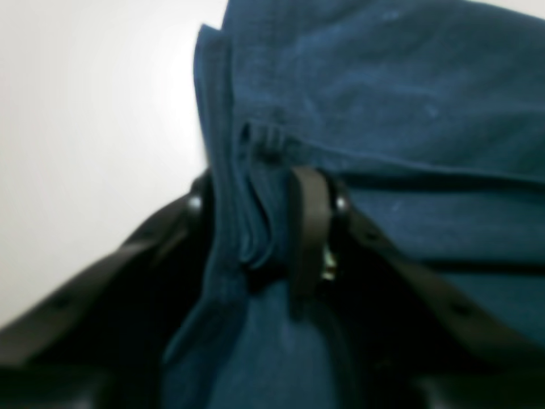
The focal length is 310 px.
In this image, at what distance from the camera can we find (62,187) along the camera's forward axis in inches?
4.80

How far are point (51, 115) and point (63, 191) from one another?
0.034m

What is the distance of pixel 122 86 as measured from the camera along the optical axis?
0.428 feet

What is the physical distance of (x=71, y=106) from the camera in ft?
0.418

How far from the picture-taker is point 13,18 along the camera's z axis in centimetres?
13.3

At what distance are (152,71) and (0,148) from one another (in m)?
0.071

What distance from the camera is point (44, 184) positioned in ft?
0.400

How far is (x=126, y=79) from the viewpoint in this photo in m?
0.131

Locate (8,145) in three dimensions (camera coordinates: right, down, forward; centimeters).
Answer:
(-11.0, -2.5, 12.3)

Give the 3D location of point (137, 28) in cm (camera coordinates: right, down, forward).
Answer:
(-6.1, -7.9, 13.5)

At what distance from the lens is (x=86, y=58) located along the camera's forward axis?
5.16 inches

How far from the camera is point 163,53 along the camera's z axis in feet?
0.439

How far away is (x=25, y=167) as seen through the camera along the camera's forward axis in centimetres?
12.3

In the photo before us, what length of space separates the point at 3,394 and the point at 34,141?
0.395 feet

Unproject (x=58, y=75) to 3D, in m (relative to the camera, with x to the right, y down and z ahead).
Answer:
(-0.092, -0.056, 0.129)
